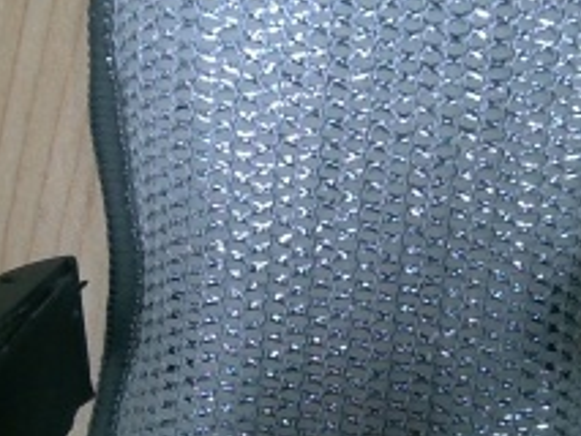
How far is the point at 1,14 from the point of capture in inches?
4.58

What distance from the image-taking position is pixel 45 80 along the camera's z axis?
0.117 meters

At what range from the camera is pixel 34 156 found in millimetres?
118

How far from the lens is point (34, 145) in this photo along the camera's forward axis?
11.8 cm

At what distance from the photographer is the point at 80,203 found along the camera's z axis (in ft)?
0.390

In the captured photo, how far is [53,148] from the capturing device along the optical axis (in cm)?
11.8

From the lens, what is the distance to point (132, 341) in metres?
0.086
